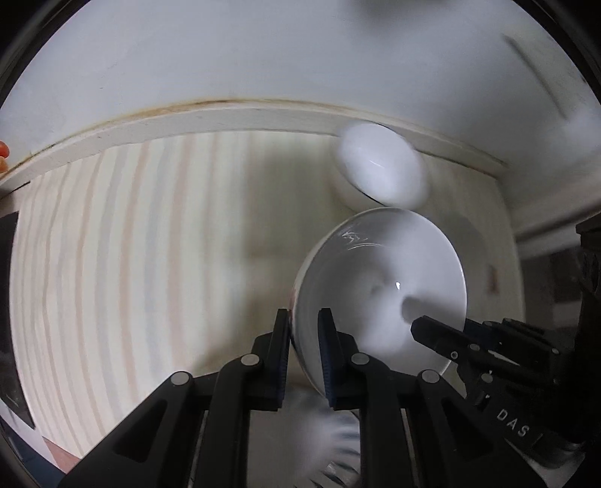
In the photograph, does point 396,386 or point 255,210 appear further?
point 255,210

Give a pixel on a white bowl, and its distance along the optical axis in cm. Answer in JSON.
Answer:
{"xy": [379, 277], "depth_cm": 14.4}

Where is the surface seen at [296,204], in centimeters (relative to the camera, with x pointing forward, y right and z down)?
(25.8, -0.6, -5.6)

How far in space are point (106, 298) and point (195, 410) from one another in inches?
9.15

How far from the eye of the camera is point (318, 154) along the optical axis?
0.916 feet

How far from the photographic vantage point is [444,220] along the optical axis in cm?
30.3

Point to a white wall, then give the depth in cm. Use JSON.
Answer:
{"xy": [300, 56], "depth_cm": 18.6}

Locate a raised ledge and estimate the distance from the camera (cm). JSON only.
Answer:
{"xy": [225, 116], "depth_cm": 25.1}

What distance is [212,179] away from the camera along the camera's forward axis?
24.6 centimetres

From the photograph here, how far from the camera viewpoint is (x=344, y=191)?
0.259 m

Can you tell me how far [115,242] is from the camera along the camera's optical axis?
0.679ft

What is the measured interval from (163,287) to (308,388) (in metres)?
0.180

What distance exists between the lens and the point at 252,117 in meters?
0.262

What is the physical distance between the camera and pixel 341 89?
239 mm

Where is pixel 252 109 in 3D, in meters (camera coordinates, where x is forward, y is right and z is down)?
(0.247, -0.062, -0.183)

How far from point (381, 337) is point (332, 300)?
0.046 metres

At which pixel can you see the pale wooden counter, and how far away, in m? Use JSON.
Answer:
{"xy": [150, 262], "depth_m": 0.212}

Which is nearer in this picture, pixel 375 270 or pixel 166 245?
pixel 375 270

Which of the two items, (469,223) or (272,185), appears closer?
(272,185)

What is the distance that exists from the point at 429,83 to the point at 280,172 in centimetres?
24.2

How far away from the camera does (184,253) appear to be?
0.222m
